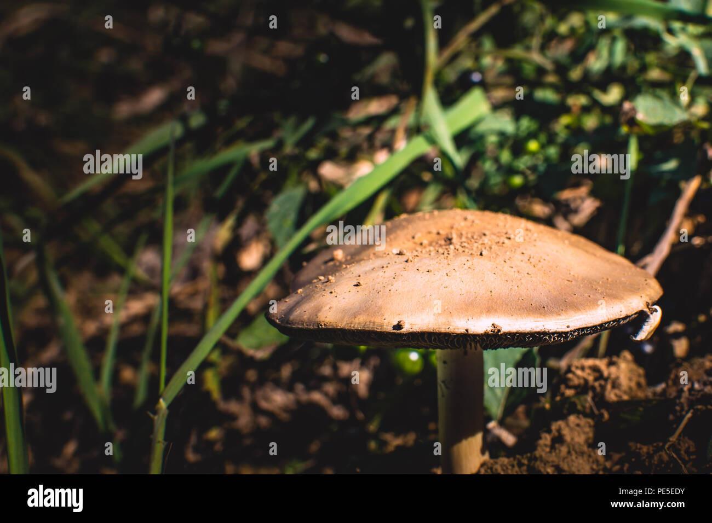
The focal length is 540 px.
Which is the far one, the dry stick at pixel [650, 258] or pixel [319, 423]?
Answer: Looks like pixel [319, 423].
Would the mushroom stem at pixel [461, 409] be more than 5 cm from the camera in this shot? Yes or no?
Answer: Yes
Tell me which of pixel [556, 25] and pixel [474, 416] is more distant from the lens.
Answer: Pixel [556, 25] is further.
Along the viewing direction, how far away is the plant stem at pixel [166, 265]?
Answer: About 11.2 cm from the camera.
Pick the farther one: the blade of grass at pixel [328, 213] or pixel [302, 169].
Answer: Pixel [302, 169] is further.
